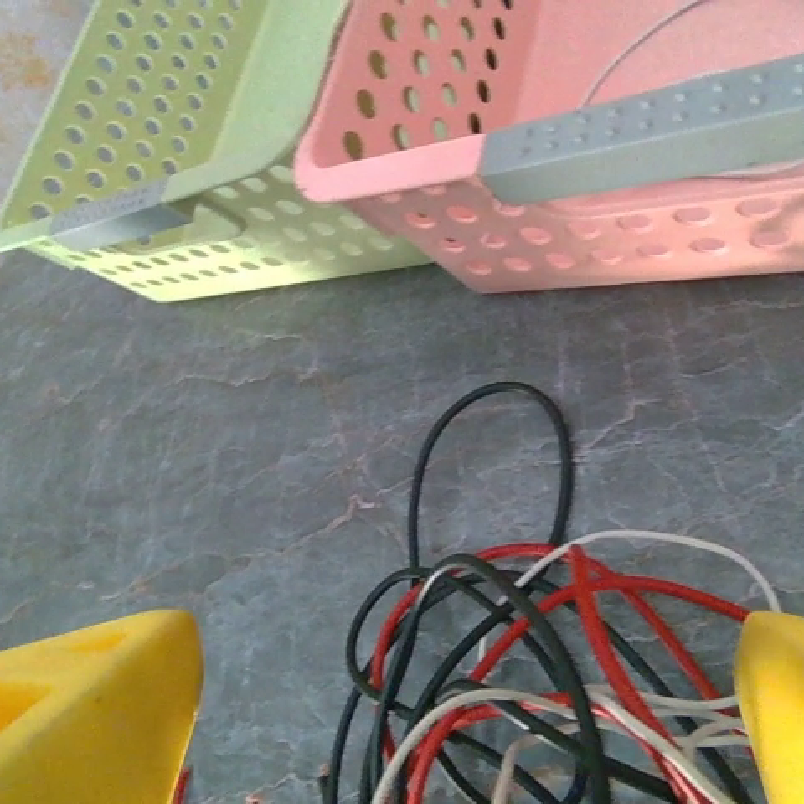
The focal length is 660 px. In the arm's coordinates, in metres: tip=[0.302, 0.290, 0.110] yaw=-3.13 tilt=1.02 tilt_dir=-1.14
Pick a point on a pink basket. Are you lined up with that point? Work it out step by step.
Pink basket: at (429, 76)
Going straight down, the gripper lands at: (627, 661)
Offset right in the image: about -0.039 m
Offset up in the image: about 0.181 m
Image right, in the arm's axes = (cos(yaw), sin(yaw)) = (cos(-3.13), sin(-3.13)) = (-1.000, -0.012)
Image up, in the arm's axes = (-sin(yaw), cos(yaw)) = (0.012, -1.000)
Move = offset right * image right + offset up * image up = -0.039 * (-1.000, -0.012) + 0.181 * (0.012, -1.000) = (0.041, -0.181) m
Goal = tip + move = (0.302, 0.290) + (0.041, -0.181) = (0.343, 0.109) m
Length of the move = sqrt(0.041^2 + (-0.181)^2) = 0.186 m
Lined up (within 0.02 m)? 0.186 >= 0.02, so no
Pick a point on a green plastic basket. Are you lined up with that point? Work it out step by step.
Green plastic basket: at (153, 185)
Going straight down, the gripper lands at: (627, 661)
Offset right in the image: about -0.124 m
Offset up in the image: about 0.148 m
Image right, in the arm's axes = (cos(yaw), sin(yaw)) = (cos(-3.13), sin(-3.13)) = (-1.000, -0.012)
Image up, in the arm's axes = (-sin(yaw), cos(yaw)) = (0.012, -1.000)
Move = offset right * image right + offset up * image up = -0.124 * (-1.000, -0.012) + 0.148 * (0.012, -1.000) = (0.126, -0.147) m
Goal = tip + move = (0.302, 0.290) + (0.126, -0.147) = (0.428, 0.143) m
Length of the move = sqrt(0.126^2 + (-0.147)^2) = 0.194 m
Lined up (within 0.02 m)? 0.194 >= 0.02, so no
